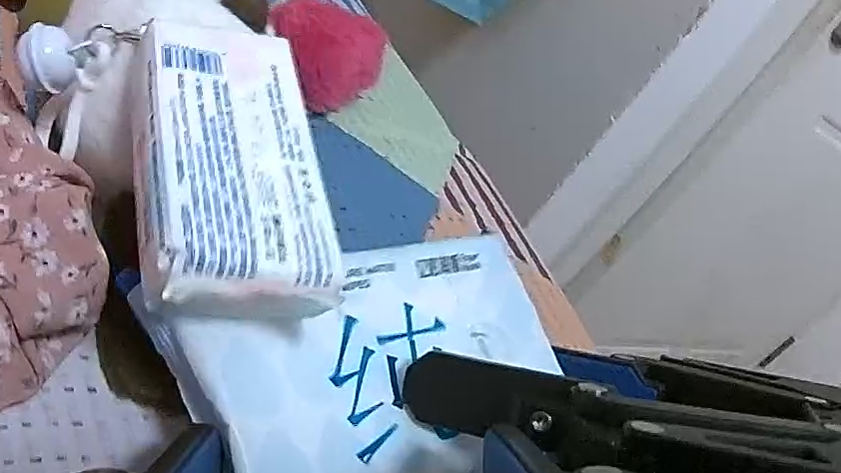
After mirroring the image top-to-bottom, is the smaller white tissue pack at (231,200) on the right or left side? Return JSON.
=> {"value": "left"}
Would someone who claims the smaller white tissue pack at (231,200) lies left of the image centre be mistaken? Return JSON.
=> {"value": "no"}
